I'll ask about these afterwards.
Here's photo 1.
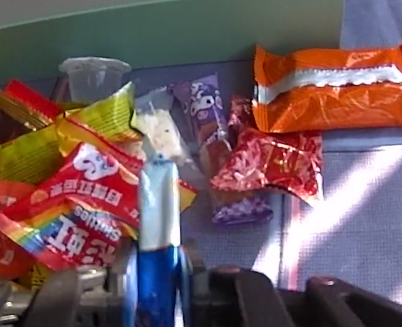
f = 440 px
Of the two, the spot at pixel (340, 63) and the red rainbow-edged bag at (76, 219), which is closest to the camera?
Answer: red rainbow-edged bag at (76, 219)
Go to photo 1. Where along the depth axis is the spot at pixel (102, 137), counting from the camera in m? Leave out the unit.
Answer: 0.227
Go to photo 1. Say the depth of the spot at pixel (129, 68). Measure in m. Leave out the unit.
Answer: 0.307
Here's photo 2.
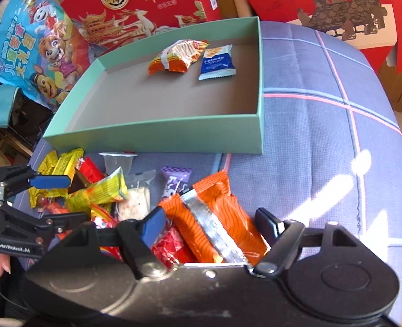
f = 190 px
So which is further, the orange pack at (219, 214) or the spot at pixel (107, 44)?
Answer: spot at pixel (107, 44)
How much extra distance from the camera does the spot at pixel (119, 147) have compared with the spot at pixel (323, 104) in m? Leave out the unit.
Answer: 0.046
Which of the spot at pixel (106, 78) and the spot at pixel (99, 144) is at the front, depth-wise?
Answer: spot at pixel (99, 144)
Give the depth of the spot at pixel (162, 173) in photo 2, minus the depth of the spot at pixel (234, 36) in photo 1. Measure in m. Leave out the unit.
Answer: -0.073
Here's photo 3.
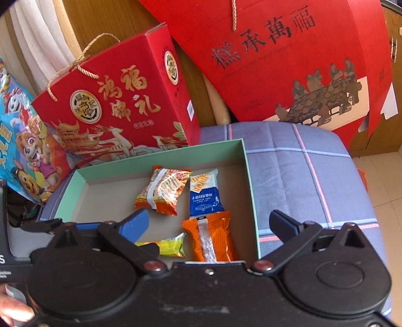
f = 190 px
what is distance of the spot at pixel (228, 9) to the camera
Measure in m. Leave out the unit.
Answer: 0.230
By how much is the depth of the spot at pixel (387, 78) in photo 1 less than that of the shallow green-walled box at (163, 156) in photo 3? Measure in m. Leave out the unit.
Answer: 0.078
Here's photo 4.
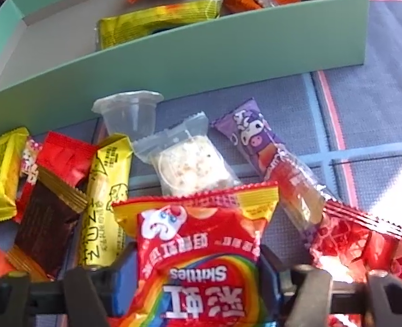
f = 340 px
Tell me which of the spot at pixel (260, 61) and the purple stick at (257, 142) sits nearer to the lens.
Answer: purple stick at (257, 142)
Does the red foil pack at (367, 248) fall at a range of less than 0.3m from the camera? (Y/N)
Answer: Y
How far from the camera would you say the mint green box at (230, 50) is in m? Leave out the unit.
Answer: 0.211
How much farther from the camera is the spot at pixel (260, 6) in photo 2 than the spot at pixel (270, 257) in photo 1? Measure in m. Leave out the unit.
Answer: 0.085
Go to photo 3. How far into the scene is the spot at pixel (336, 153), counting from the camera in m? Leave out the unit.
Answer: 0.336
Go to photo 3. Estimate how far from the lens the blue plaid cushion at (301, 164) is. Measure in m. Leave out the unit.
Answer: 0.312
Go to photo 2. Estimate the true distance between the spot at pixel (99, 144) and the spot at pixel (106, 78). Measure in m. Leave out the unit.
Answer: 0.256
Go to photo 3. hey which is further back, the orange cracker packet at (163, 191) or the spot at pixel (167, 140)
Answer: spot at pixel (167, 140)
